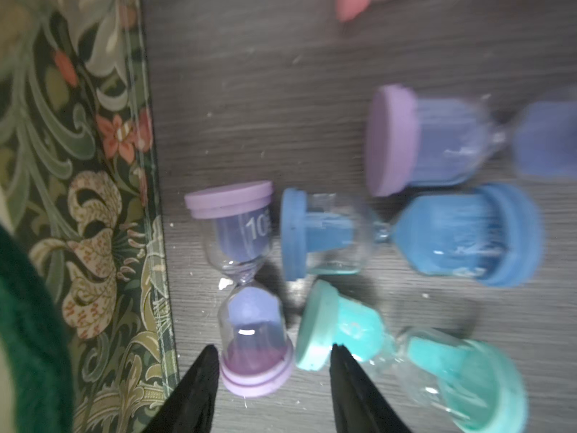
From the lens, the spot at pixel <362, 24> is about 118 mm away.
The spot at pixel <177, 196> sits 151 mm from the camera.
The spot at pixel <277, 44> appears at a camera distance of 125 mm.
The range from the camera to the spot at pixel <362, 382> is 72 mm.
The distance between the lens and the spot at pixel <563, 335> is 138 mm.
The camera's distance to the spot at pixel <138, 205> comes out to 149 mm.
Taking depth into account, the spot at pixel <177, 196> and the spot at pixel <362, 24> are 134 mm apart.
